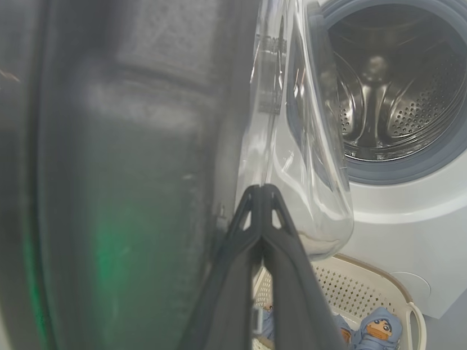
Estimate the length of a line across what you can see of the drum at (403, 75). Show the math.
Physical size ≈ 24.9 cm
Endpoints: (396, 4), (411, 155)
Apparent size = √((411 - 396)² + (155 - 4)²) = 152 px
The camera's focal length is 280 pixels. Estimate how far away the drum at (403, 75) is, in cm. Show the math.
Depth = focal length · physical size / apparent size = 280 · 24.9 / 152 = 45.9 cm
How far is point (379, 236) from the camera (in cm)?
53.7
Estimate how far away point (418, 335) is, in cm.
43.5
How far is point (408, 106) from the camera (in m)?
0.47
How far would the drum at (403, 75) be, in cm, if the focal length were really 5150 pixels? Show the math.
Depth = focal length · physical size / apparent size = 5150 · 24.9 / 152 = 843.7 cm
